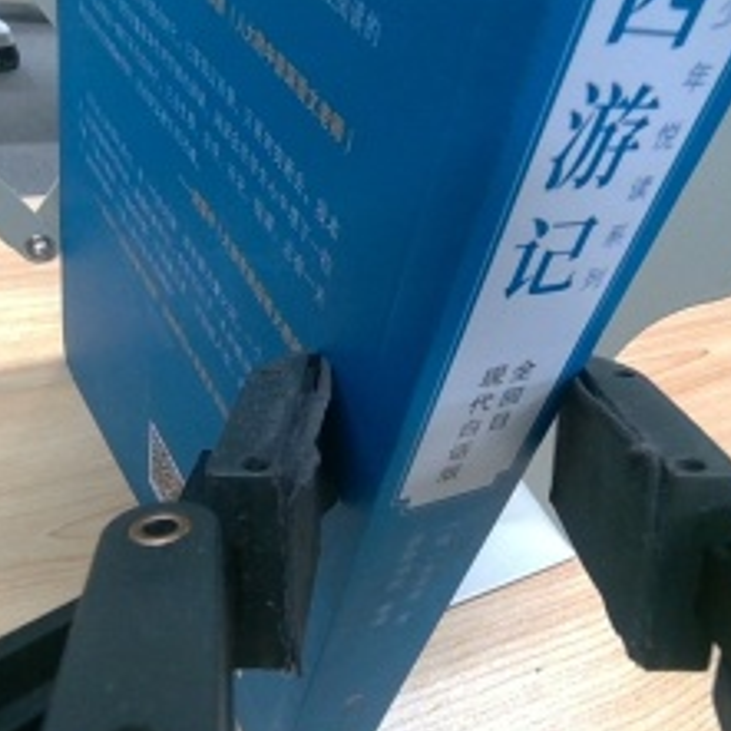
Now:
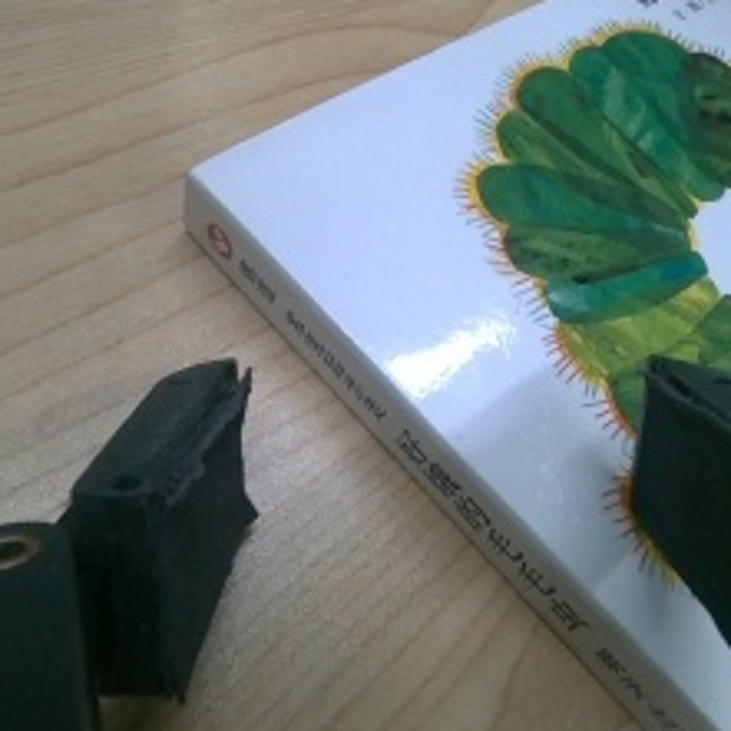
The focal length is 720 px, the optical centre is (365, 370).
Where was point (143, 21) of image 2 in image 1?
out of view
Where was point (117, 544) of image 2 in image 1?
on the gripper
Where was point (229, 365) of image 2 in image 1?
on the gripper
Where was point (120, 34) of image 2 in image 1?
out of view
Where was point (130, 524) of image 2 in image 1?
on the gripper
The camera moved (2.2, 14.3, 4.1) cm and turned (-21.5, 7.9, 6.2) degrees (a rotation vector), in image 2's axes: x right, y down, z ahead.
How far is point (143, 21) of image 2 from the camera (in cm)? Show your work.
In image 1: out of view, so can't triangulate
Depth ≈ 15.0 cm
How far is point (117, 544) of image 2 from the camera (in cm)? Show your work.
In image 1: it moves with the camera, so can't triangulate
Depth ≈ 6.5 cm
